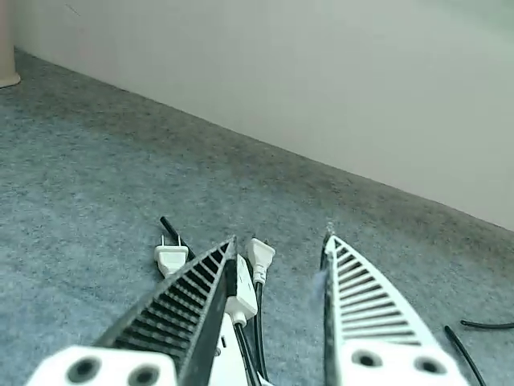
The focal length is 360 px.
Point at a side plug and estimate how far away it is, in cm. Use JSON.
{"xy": [171, 259], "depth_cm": 24.8}
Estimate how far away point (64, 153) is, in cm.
32.1
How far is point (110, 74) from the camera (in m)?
0.459
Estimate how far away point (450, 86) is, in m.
0.385
